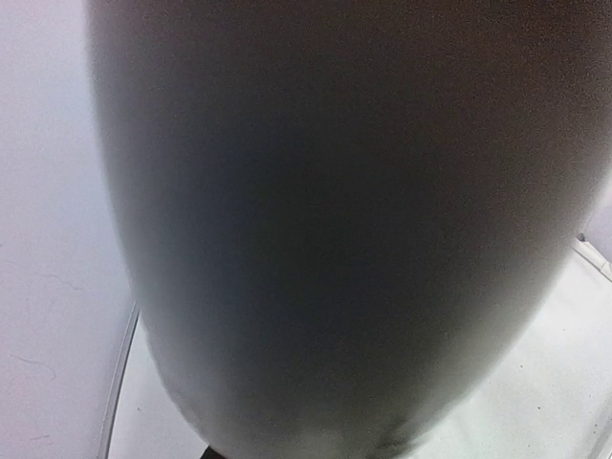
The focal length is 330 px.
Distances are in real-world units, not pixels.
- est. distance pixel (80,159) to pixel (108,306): 7.8 inches.
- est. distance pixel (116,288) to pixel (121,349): 3.5 inches.
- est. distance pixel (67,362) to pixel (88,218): 6.8 inches.
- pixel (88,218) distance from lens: 13.5 inches.
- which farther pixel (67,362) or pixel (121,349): Pixel (121,349).
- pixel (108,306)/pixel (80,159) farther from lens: Pixel (108,306).
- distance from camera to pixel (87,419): 10.7 inches.
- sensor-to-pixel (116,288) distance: 16.2 inches.
